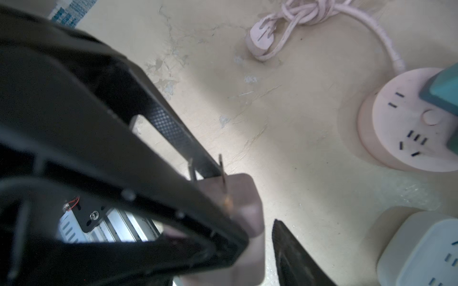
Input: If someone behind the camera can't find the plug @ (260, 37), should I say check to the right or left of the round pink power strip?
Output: left
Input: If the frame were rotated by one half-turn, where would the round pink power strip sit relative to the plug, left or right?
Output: left
